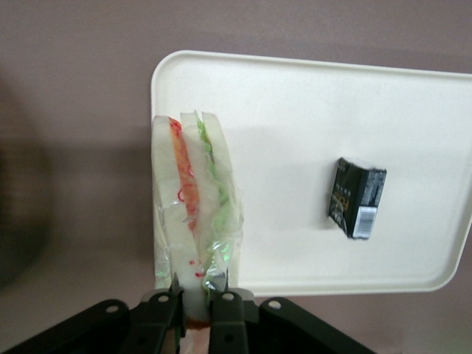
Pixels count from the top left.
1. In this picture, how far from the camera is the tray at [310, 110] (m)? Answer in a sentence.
Along the camera's viewing axis, the tray at [310, 110] is 0.300 metres out.
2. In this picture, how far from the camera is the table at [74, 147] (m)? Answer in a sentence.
Along the camera's viewing axis, the table at [74, 147] is 0.285 metres out.
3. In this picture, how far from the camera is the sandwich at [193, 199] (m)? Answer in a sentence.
Along the camera's viewing axis, the sandwich at [193, 199] is 0.146 metres out.
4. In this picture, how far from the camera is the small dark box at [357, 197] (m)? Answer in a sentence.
Along the camera's viewing axis, the small dark box at [357, 197] is 0.285 metres out.
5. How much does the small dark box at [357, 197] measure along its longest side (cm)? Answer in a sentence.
The true length of the small dark box at [357, 197], not its pixel size, is 7.3 centimetres.
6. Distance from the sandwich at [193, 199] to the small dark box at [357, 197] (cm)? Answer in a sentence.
Between the small dark box at [357, 197] and the sandwich at [193, 199], the distance is 19.9 centimetres.
